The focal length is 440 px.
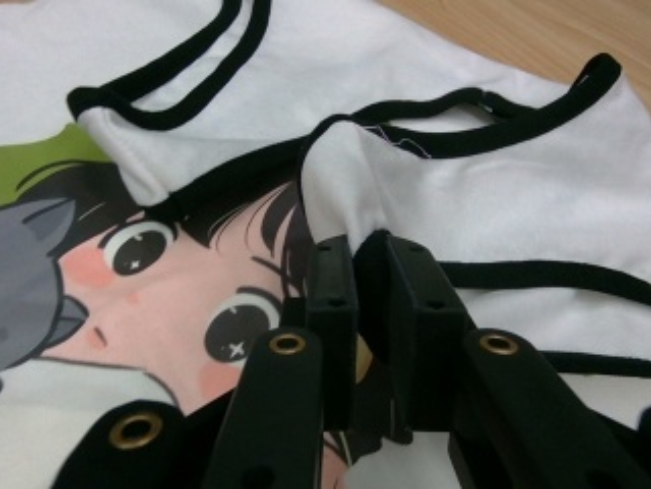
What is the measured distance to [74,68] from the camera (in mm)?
184

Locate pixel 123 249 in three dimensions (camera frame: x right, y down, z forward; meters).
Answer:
(-0.065, 0.002, 0.141)

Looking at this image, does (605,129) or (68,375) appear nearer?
(68,375)

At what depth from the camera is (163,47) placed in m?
0.20

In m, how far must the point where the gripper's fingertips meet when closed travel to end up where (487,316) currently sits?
0.04

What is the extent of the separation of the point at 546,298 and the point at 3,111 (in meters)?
0.20

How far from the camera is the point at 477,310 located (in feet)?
0.38

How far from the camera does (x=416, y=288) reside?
7.5 centimetres

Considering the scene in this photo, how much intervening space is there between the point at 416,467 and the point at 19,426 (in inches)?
4.00

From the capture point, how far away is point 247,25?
0.21 meters

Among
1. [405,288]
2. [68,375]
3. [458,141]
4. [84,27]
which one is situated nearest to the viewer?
[405,288]

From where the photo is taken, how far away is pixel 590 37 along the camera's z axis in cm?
26.2

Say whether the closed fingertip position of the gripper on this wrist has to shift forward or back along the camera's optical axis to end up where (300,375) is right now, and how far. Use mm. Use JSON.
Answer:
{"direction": "back", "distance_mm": 51}

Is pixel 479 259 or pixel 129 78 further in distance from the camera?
pixel 129 78

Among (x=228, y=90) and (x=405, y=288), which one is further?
(x=228, y=90)

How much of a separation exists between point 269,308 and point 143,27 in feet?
0.50

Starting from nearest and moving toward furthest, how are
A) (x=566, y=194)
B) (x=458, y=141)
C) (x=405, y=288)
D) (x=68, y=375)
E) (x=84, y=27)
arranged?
(x=405, y=288) < (x=68, y=375) < (x=566, y=194) < (x=458, y=141) < (x=84, y=27)

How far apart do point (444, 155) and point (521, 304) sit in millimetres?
71

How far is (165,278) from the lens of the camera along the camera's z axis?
13.7 cm

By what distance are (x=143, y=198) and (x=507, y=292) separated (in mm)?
110

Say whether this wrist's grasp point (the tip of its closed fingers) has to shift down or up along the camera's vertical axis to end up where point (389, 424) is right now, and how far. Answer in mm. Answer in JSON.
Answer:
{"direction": "down", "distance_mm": 40}

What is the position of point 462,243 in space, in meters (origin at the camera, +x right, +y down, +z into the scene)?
(0.040, 0.000, 0.129)

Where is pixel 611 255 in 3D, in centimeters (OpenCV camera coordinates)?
(8.9, 0.4, 13.7)

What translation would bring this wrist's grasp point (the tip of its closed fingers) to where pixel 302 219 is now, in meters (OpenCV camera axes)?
(-0.017, -0.015, 0.042)

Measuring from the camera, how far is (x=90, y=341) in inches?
4.90

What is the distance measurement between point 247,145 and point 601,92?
5.53 inches

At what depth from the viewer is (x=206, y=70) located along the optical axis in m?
0.19
